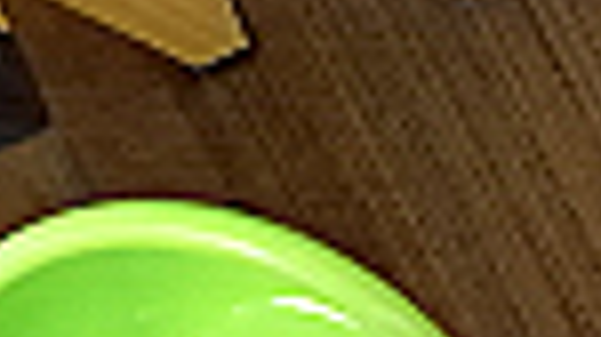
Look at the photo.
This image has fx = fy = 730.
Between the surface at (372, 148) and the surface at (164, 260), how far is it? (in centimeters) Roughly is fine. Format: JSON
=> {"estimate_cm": 81}
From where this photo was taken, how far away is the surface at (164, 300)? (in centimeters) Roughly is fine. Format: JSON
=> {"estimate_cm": 17}
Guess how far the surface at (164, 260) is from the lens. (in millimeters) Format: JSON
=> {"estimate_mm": 169}
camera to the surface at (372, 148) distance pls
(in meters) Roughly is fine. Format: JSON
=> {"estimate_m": 0.96}
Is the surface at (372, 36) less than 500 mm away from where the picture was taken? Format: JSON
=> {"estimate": false}
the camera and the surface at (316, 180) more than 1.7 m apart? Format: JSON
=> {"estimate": false}
